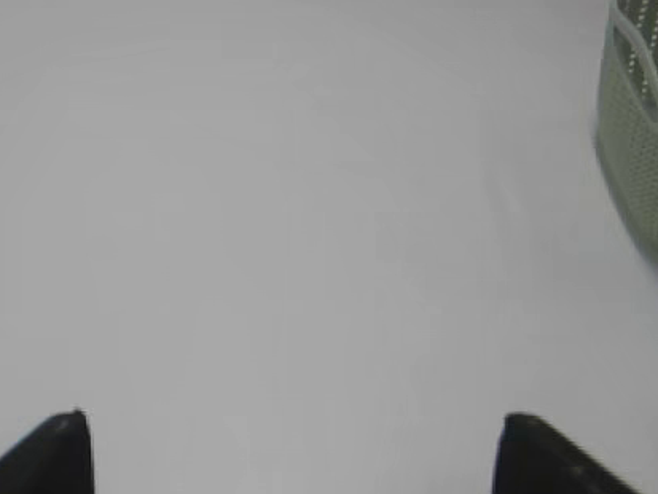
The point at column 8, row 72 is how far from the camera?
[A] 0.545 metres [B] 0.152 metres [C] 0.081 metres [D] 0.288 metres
A
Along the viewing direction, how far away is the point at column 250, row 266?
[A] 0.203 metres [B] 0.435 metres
B
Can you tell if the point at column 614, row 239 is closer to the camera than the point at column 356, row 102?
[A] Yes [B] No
A
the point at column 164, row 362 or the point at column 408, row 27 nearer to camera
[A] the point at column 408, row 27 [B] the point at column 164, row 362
B
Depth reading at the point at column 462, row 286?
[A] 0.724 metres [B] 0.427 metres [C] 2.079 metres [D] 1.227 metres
B
